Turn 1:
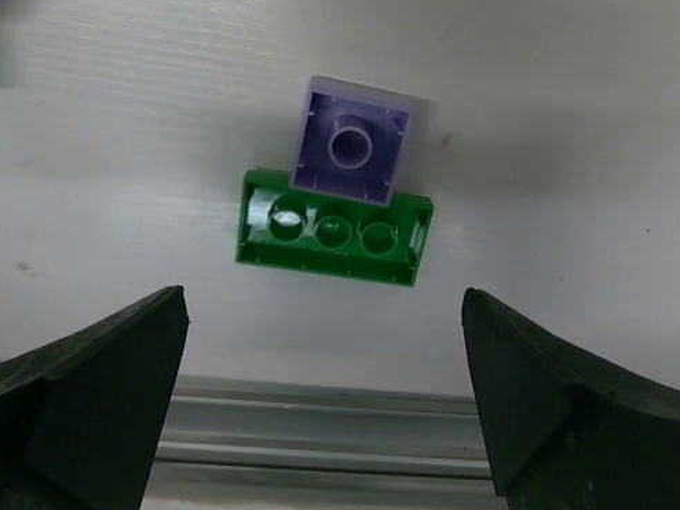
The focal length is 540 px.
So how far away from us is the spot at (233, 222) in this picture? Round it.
19 cm.
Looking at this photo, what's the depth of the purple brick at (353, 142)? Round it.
16 cm.
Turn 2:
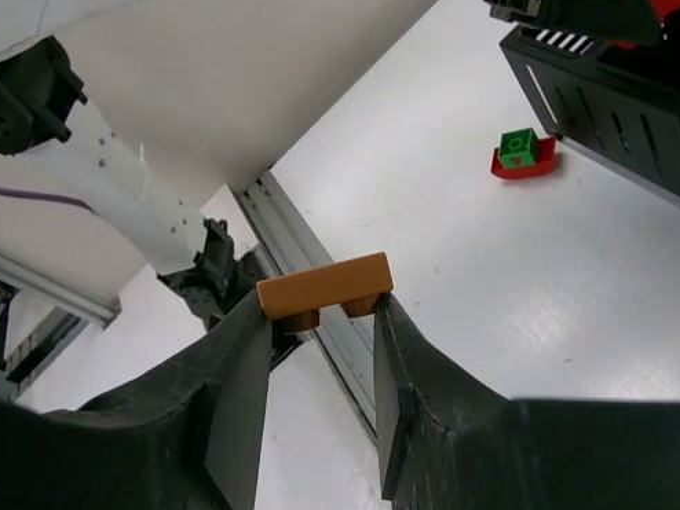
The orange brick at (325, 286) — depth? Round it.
14 cm.
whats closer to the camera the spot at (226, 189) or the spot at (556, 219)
The spot at (556, 219).
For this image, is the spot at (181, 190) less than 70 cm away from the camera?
No.
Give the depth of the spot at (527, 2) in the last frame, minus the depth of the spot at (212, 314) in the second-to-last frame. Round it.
9 cm.
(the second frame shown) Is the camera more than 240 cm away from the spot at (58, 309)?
No.
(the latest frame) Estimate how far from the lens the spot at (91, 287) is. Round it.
91 cm.
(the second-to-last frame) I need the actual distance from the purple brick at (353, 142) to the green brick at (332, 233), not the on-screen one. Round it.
4 cm.
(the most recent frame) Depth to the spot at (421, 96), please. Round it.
71 cm.
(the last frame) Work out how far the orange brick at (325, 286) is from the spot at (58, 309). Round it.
113 cm.
